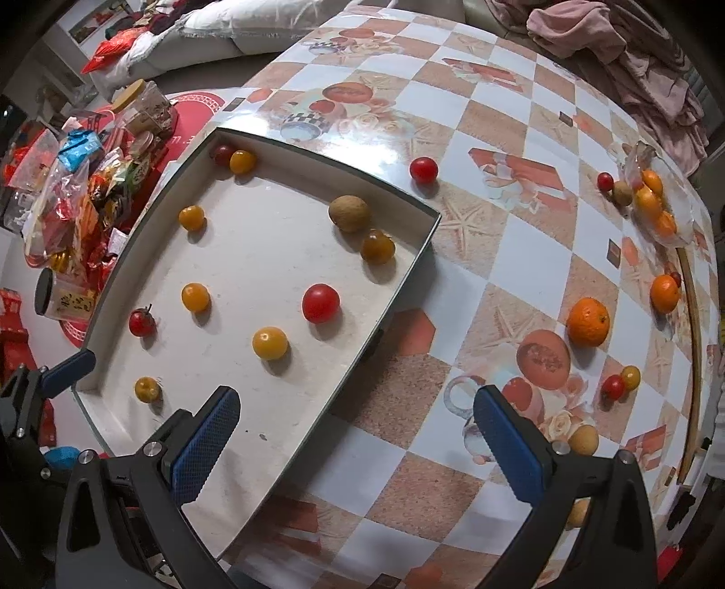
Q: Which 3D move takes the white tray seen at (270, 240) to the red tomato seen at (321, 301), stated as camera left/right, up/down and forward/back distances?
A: right: 42 millimetres / down: 46 millimetres / back: 32 millimetres
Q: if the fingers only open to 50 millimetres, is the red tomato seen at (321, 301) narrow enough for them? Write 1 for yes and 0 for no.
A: 1
